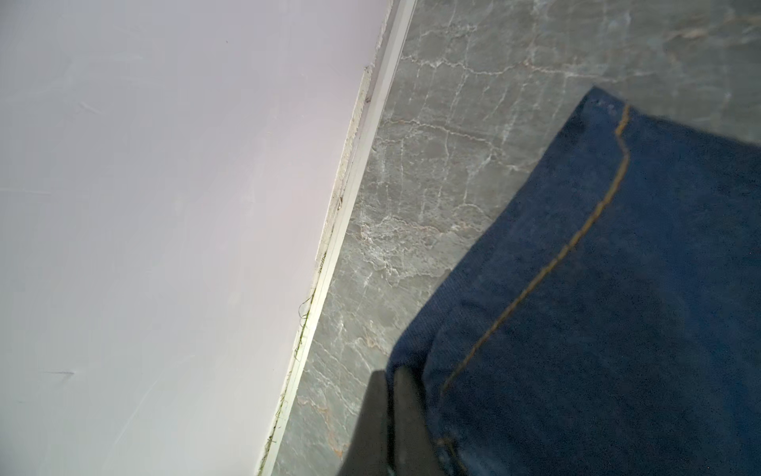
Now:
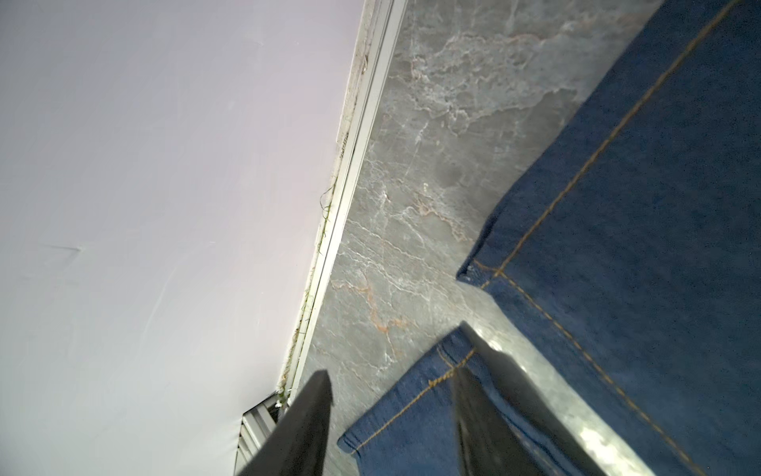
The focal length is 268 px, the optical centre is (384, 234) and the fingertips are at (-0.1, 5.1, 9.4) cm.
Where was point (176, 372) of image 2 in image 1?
out of view
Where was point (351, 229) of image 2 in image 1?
[316, 350]
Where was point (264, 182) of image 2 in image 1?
[247, 300]
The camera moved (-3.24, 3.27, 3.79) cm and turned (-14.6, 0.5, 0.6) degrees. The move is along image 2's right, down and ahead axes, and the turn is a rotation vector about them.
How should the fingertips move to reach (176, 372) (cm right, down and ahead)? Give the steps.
In image 1: out of view, so can't triangulate
Estimated depth ≈ 25.0 cm
Right of the camera ≈ -19.5 cm
Down from the camera ≈ 12.0 cm
From the fingertips = (right, down, depth) - fingertips = (-19.5, 12.0, 25.0) - (-0.1, 5.1, 9.4) = (-19.4, 6.9, 15.6) cm
Would the fingertips close on that exact spot? no
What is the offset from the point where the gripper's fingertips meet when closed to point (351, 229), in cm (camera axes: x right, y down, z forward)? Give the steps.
In image 1: (316, 350)
Lens distortion: small, but non-square pixels can throw off triangulation
Estimated depth ≈ 18.7 cm
Right of the camera = (x - centre x) · depth / focal length = (351 - 384) · 18.7 / 268 = -2.3 cm
Down from the camera = (y - centre y) · depth / focal length = (229 - 234) · 18.7 / 268 = -0.3 cm
From the fingertips = (right, down, depth) - fingertips = (-2.3, -0.3, 18.7) - (-0.1, 5.1, 9.4) = (-2.2, -5.4, 9.3) cm
Would the fingertips close on that exact spot? no
